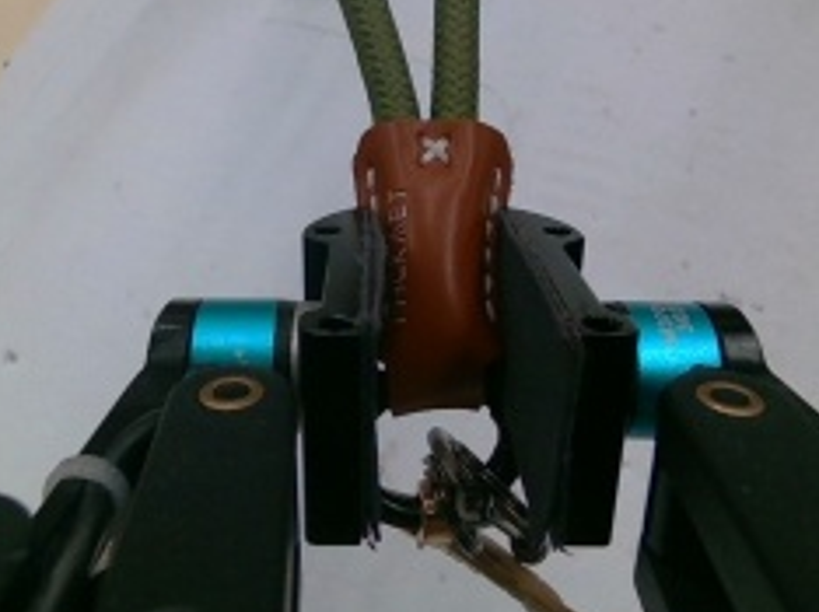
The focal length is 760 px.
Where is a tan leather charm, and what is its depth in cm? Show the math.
Position in the image: (432, 166)
Opposite edges: (432, 120), (432, 407)
Apparent size = 407 - 120 = 287 px
Real size ≈ 4.4 cm
Distance from the camera = focal length * real size / apparent size = 760 * 4.4 / 287 = 11.7 cm
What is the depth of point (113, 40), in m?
0.366
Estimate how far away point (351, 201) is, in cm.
31.8
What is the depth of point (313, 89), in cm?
34.2
